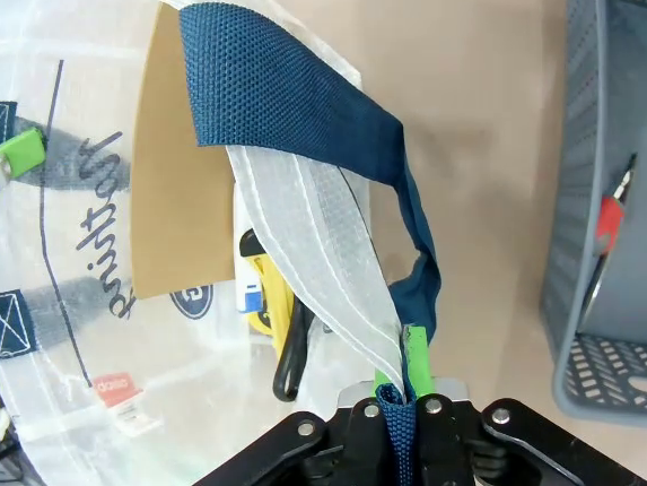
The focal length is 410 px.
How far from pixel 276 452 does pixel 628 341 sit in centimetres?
29.9

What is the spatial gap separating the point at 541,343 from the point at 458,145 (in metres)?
0.170

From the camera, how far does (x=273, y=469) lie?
0.085 m

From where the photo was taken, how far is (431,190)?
31.8cm

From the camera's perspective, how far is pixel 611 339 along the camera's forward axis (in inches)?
10.17

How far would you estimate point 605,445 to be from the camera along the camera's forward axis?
0.264m

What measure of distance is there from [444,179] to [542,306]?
12.4 cm

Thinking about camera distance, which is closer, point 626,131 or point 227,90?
point 227,90

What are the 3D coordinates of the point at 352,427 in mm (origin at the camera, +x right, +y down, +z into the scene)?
(7, 46, 95)

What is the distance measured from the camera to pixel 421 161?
320 mm

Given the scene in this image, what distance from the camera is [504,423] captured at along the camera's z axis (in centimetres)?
8.9

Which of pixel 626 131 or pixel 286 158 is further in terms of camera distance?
pixel 626 131

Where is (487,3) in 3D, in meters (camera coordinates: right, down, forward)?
(0.138, -0.205, 0.291)

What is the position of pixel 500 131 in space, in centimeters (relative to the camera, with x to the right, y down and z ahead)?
(13.9, -8.9, 29.6)

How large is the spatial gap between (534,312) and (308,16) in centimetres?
32.4

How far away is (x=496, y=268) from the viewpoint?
0.990ft

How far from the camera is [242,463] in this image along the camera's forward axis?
8.5 cm

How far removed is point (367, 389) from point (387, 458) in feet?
0.098

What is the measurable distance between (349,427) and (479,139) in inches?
10.60

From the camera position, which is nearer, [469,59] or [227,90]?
[227,90]

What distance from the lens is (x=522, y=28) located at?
28.2 centimetres
